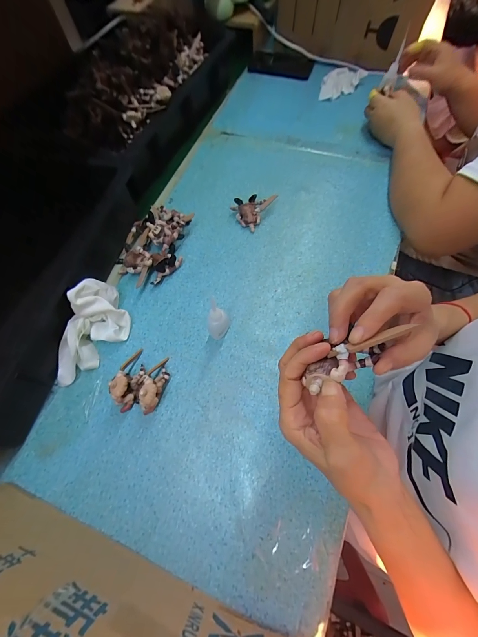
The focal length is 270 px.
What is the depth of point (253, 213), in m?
0.473
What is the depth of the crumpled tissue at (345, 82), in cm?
63.9
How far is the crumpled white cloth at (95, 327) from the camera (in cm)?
37.7
